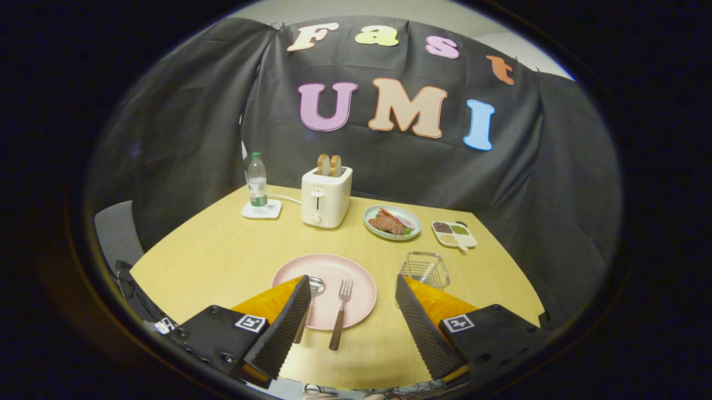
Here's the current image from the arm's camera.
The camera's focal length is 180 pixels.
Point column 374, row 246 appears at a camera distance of 488 millimetres.
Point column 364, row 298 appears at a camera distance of 308 millimetres.
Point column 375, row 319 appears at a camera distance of 273 millimetres.
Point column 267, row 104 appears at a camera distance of 731 millimetres.
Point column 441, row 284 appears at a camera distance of 313 millimetres.
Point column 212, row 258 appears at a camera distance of 332 millimetres.
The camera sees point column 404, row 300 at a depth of 114 millimetres.
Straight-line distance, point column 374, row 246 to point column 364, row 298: 199 millimetres.
